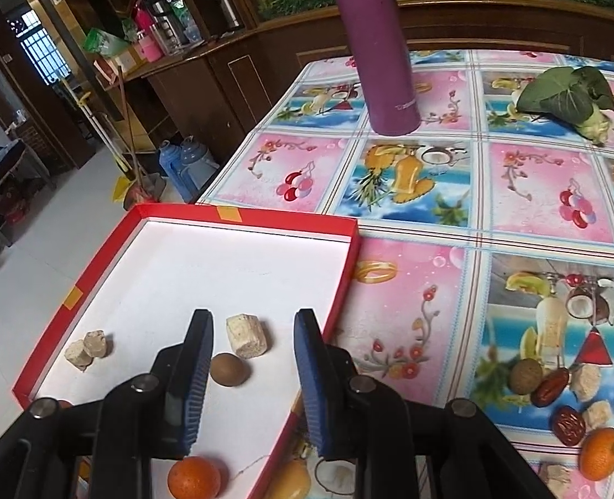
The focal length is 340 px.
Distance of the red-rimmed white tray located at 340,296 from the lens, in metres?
~0.228 metres.
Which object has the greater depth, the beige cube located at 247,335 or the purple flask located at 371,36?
The purple flask.
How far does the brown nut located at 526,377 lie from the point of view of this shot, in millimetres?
~158 millimetres.
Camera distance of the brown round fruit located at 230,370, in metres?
~0.208 metres.
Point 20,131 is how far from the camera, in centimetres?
~276.9 centimetres.
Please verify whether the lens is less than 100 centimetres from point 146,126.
No.
